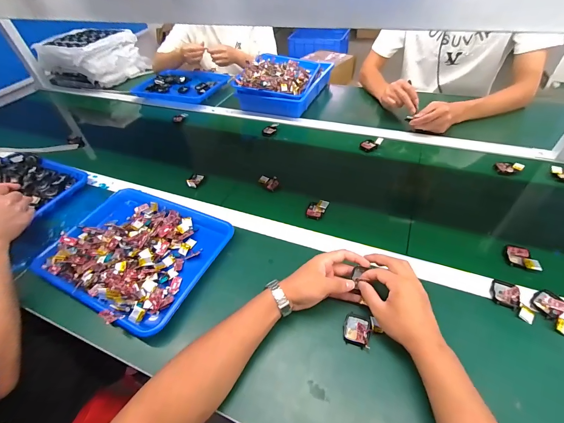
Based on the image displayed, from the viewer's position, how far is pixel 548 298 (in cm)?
43.2

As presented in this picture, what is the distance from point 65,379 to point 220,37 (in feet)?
4.03

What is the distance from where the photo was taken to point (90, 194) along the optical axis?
0.71m

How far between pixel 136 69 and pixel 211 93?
0.41 meters

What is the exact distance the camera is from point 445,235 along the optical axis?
560 millimetres

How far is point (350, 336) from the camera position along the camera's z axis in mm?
421

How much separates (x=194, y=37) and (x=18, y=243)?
1020 millimetres

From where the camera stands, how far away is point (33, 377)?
0.57m

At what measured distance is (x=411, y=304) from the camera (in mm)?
369

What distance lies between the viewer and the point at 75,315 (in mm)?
527

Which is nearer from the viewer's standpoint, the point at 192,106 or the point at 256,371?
the point at 256,371

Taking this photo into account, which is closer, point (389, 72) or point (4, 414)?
point (4, 414)

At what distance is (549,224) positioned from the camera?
914 millimetres

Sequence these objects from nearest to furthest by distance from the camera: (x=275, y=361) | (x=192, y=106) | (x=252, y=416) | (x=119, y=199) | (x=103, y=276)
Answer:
(x=252, y=416), (x=275, y=361), (x=103, y=276), (x=119, y=199), (x=192, y=106)

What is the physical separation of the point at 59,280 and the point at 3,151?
64.1 centimetres

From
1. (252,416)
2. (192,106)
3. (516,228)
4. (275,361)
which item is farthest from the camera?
(192,106)

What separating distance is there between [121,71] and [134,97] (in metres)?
0.16

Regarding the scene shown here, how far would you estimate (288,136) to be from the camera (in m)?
0.84

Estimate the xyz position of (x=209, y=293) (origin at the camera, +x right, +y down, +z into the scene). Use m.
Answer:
(-0.135, 0.153, 0.523)

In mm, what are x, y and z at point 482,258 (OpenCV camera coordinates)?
(362, 86, 509)

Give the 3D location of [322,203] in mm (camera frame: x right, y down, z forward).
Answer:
(88, -18, 609)

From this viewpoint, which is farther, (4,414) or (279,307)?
(4,414)

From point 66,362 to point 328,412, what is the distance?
0.59 metres
